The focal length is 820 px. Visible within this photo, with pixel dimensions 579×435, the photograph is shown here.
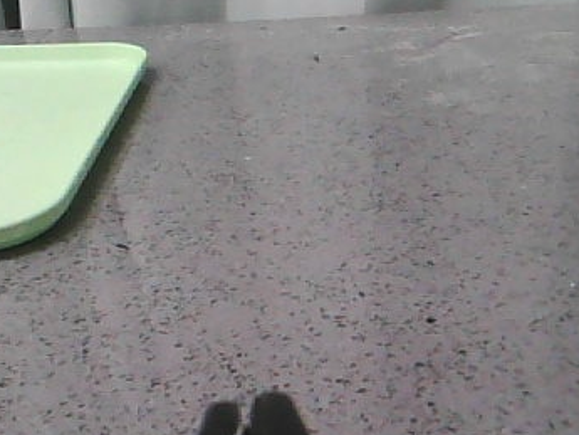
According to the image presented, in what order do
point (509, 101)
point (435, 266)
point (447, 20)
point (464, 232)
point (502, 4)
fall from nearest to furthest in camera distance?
point (435, 266)
point (464, 232)
point (509, 101)
point (447, 20)
point (502, 4)

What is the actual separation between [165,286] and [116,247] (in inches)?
1.48

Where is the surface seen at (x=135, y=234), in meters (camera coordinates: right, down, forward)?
(-0.063, 0.007, 0.331)

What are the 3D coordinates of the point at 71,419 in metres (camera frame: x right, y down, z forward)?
(-0.062, 0.058, 0.232)

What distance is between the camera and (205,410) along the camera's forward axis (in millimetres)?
235

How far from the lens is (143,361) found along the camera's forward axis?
25.6cm

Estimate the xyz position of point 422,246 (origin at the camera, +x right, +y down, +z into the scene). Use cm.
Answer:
(5.0, 1.1, 31.6)

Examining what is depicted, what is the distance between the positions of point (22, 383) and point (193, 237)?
0.331ft

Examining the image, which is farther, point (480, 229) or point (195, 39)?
point (195, 39)

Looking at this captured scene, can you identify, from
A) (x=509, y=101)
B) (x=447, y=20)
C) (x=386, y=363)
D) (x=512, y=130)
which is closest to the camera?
(x=386, y=363)

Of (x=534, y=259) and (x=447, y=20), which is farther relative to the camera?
(x=447, y=20)

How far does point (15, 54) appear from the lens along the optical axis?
543 millimetres

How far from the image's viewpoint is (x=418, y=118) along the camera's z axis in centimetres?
44.0

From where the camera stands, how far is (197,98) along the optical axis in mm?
481

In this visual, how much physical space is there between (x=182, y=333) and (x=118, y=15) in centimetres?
44.8

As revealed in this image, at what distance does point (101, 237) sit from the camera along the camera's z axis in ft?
1.084

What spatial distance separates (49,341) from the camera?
0.266 metres

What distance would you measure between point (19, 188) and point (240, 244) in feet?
0.378

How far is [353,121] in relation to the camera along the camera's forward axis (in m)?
0.438

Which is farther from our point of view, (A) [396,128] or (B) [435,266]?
(A) [396,128]

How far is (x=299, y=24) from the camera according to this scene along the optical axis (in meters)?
0.630

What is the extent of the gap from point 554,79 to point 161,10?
0.322m

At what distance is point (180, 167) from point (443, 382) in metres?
0.192
